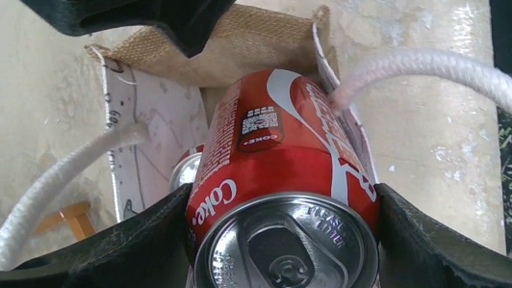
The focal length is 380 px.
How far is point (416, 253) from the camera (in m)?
0.09
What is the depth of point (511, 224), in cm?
35.5
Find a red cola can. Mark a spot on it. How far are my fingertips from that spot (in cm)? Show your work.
Where the fingertips would meet: at (287, 192), depth ~ 14.8 cm
Red cola can: at (282, 212), depth ~ 10.2 cm
Forward = object depth - fingertip depth = 10.2 - 14.8 = -4.6 cm
Right of the fingertips ~ 0.1 cm
Down from the fingertips ~ -0.2 cm
Total distance = sqrt(forward**2 + right**2 + down**2) = sqrt((-4.6)**2 + 0.1**2 + (-0.2)**2) = 4.6 cm
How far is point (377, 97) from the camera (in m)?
0.34
